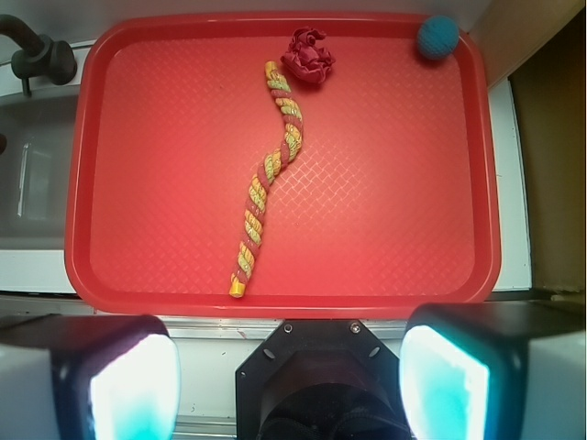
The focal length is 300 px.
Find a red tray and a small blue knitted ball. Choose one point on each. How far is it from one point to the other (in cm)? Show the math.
Red tray: pixel (395, 210), depth ≈ 28.2 cm
Small blue knitted ball: pixel (439, 37), depth ≈ 27.2 cm
Difference across the image ≈ 17.1 cm
Depth difference = 28.2 - 27.2 = 1.0 cm
Total distance = sqrt(difference across the image^2 + depth difference^2) = sqrt(17.1^2 + 1.0^2) = 17.1 cm
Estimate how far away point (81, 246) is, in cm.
27.7
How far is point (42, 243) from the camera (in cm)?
28.7
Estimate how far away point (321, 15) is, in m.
0.292
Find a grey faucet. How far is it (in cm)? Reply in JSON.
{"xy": [37, 50], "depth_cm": 26.7}
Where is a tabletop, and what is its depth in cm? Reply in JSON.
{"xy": [515, 183], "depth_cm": 28.5}
